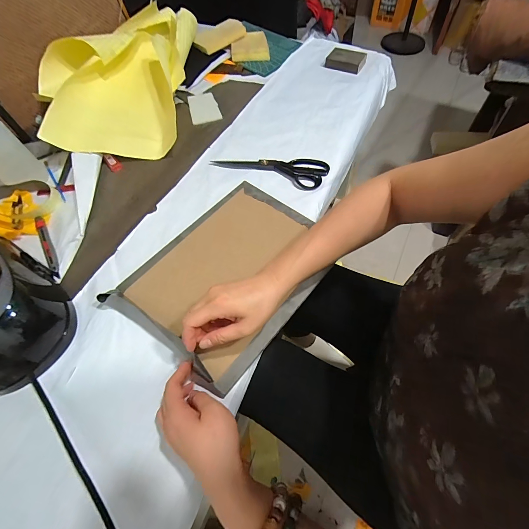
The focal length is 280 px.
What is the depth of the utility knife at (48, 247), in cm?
51.8
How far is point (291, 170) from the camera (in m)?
0.60
